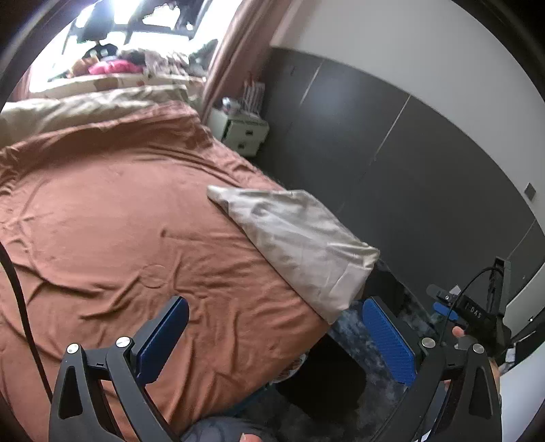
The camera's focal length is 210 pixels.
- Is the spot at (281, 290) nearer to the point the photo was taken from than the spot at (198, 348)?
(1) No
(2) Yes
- 1
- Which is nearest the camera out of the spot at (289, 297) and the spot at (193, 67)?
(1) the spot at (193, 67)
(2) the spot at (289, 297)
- 2
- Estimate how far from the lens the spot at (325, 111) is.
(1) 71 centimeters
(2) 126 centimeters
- 2
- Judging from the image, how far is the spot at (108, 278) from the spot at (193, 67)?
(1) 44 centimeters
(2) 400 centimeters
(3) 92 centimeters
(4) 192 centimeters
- 4
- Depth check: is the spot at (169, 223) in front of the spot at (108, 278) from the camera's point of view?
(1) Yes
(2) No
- 2
